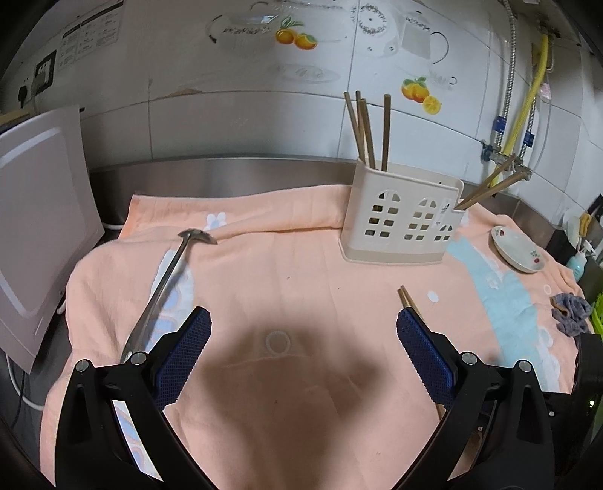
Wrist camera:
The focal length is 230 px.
By my estimate, the thin steel ladle at x=145, y=313 is 7.9 inches from the camera.
The depth of the surface at x=180, y=266 is 10.9 inches.
The surface at x=463, y=343 lies at roughly 8.8 inches from the camera.
